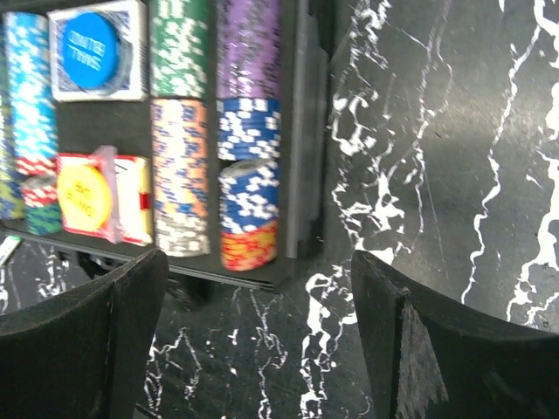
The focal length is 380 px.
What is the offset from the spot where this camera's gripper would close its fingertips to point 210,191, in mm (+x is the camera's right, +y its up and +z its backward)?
(-37, 31, -104)

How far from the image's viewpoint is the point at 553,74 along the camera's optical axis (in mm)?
212

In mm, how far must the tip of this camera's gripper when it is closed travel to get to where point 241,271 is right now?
105

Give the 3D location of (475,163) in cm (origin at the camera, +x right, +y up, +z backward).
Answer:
(12.2, 2.8, -23.5)

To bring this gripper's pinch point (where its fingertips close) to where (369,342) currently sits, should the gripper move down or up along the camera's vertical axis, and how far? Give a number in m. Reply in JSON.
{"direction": "down", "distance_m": 0.023}

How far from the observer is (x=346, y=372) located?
294 mm

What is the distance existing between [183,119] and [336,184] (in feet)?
0.38

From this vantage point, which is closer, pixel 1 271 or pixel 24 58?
pixel 24 58

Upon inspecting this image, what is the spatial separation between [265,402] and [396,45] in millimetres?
304

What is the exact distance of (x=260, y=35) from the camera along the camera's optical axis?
218 millimetres

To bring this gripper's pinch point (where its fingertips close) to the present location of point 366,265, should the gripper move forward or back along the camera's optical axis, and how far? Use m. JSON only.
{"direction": "back", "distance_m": 0.027}

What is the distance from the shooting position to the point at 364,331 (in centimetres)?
12.6

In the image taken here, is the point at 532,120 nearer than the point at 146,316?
No

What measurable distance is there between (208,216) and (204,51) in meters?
0.11

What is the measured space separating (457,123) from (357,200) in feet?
0.26

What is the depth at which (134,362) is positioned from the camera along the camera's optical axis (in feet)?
0.37

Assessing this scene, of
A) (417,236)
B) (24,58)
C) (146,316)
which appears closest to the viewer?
(146,316)

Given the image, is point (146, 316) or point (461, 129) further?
point (461, 129)

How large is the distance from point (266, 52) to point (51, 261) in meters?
0.36

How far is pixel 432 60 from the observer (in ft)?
0.78

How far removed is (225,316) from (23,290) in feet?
0.99

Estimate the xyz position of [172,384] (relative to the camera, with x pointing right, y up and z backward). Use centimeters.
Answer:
(-10.9, -17.7, -37.9)

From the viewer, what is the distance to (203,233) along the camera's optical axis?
25.9 centimetres

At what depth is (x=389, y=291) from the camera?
98 mm

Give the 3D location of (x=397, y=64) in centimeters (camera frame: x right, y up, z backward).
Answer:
(7.7, 9.4, -24.6)

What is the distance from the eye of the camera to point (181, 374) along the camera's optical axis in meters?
0.37

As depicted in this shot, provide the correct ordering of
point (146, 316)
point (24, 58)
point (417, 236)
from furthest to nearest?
point (24, 58) → point (417, 236) → point (146, 316)
